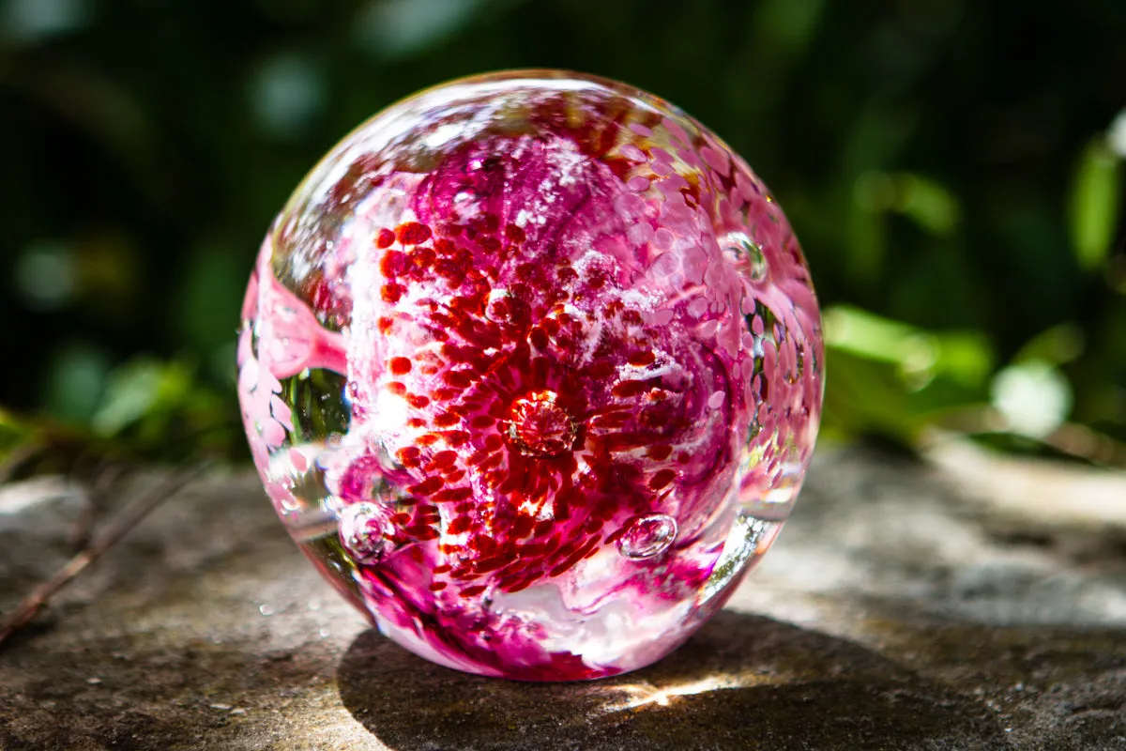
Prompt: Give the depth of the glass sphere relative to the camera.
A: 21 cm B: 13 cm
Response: A

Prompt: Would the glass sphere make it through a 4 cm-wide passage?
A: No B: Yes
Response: A

